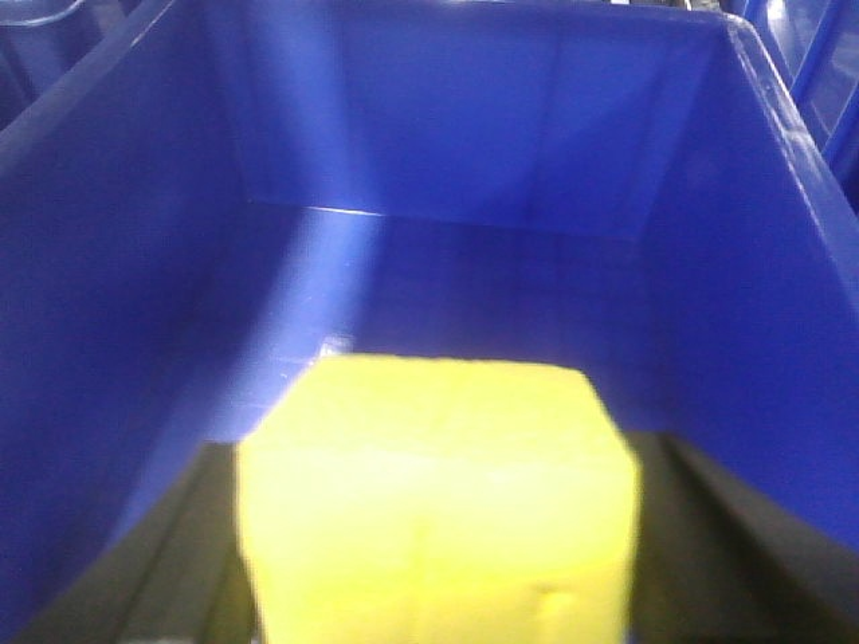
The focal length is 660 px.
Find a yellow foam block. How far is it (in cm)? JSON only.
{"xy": [431, 502], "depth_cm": 7.5}
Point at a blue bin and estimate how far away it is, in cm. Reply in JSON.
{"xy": [261, 187], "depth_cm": 51.2}
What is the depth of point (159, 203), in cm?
38.7
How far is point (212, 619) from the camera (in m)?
0.07
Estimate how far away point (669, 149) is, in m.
0.46
